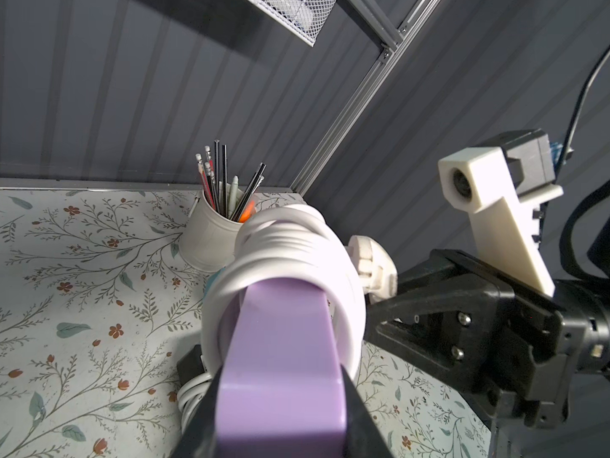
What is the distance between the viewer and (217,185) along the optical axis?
0.45 meters

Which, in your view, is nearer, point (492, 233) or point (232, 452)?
point (232, 452)

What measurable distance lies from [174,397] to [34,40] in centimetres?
43.0

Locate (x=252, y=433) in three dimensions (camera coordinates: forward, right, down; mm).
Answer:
(64, -12, 42)

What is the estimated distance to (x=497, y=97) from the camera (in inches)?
24.88

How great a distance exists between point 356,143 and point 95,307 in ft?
2.31

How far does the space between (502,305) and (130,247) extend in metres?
0.44

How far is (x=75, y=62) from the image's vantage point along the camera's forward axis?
33.9 cm

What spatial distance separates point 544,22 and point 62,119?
86.9 centimetres

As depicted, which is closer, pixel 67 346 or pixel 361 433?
pixel 361 433

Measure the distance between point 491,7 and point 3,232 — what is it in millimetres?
932

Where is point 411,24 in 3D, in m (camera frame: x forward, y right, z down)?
(0.686, 0.248, -0.455)

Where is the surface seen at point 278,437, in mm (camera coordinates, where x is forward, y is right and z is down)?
(64, -6, 43)

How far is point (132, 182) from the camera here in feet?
1.64

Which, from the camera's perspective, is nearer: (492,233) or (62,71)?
(492,233)

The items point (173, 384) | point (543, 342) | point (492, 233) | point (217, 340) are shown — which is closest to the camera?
point (217, 340)

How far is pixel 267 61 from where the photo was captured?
527mm

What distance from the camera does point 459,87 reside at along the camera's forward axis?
2.184ft

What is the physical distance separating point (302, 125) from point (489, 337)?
651 mm

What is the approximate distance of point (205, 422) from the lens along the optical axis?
0.07 meters

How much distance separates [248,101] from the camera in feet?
1.85

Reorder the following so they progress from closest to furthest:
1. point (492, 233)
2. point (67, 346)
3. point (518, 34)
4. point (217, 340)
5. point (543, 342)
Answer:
point (217, 340) < point (543, 342) < point (492, 233) < point (67, 346) < point (518, 34)

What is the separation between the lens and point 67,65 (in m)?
0.34
